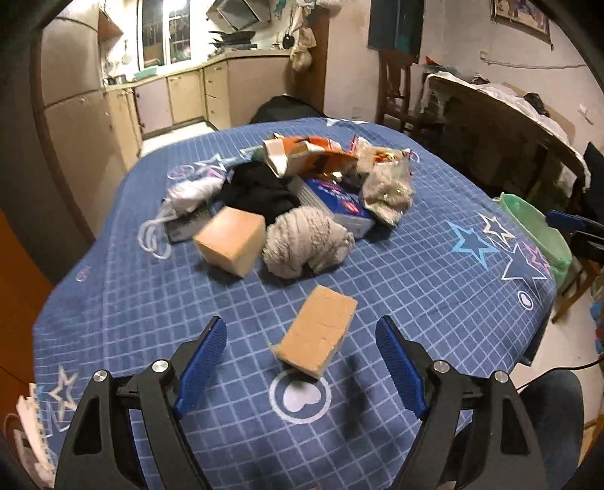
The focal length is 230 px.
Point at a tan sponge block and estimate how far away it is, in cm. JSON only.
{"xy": [231, 242], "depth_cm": 17.3}
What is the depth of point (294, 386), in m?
0.132
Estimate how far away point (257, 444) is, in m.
0.105
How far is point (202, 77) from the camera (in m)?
1.891
